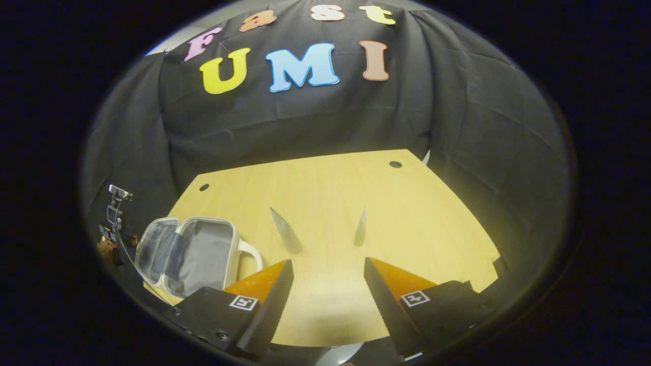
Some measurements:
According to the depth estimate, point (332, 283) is 284 mm from the camera.
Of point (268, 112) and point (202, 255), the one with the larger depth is point (268, 112).
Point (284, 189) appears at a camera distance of 532 mm.
